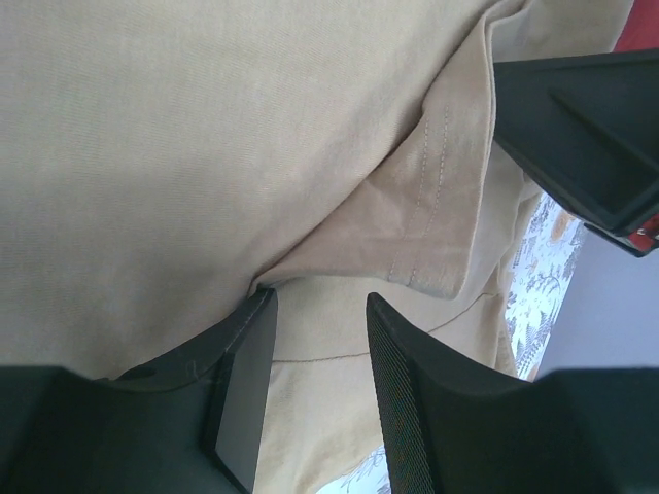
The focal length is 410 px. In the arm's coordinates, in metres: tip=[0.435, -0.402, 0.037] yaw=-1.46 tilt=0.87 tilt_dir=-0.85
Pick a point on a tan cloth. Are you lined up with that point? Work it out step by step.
Tan cloth: pixel (200, 148)
Where the gripper would land if lowered vertically: (292, 285)
Error right in the image ≈ -0.032 m
Error up in the image ≈ 0.057 m
Image right, in the arm's axes = (cos(yaw), sin(yaw)) = (cos(-1.46), sin(-1.46)) = (0.111, -0.994)
Image up, in the arm's axes = (-sin(yaw), cos(yaw)) = (0.994, 0.111)
Move = error right × image right + error up × image up = -0.032 × (0.111, -0.994) + 0.057 × (0.994, 0.111) = (0.053, 0.038) m
New position = tip + move = (0.435, -0.402) + (0.053, 0.038) = (0.488, -0.364) m
Distance to move = √(0.053² + 0.038²) = 0.065 m
Lined up (within 0.02 m)? 0.065 ≥ 0.02, so no
